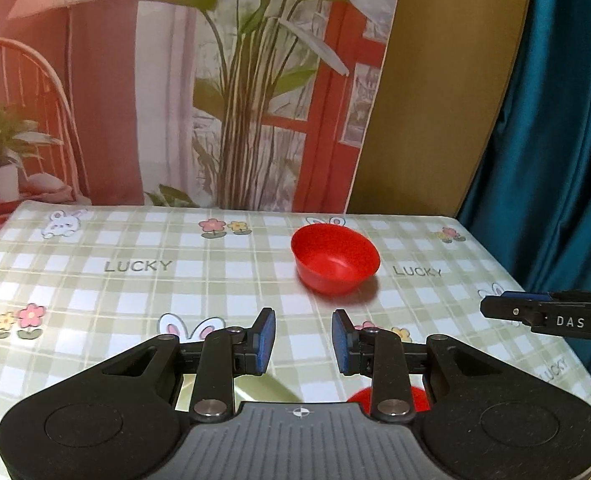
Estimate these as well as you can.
**Question:** Check whether the distance from the camera to the green checked cloth at <141, 269> is below 30 inches. Yes or no?
**Answer:** yes

**Question:** Give the pixel coordinates of a red bowl.
**Answer:** <335, 264>

**Question:** Along the viewing direction, how far away is the printed backdrop at <183, 85>?
**Answer:** 15.0 inches

